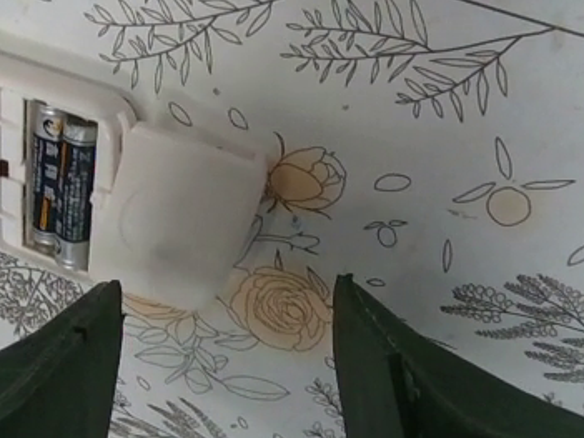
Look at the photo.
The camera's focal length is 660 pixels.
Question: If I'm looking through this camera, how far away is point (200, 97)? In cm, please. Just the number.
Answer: 15.8

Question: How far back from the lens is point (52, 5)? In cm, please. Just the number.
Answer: 15.9

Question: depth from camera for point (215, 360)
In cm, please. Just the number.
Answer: 19.4

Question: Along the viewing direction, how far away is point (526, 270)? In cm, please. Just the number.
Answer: 15.3

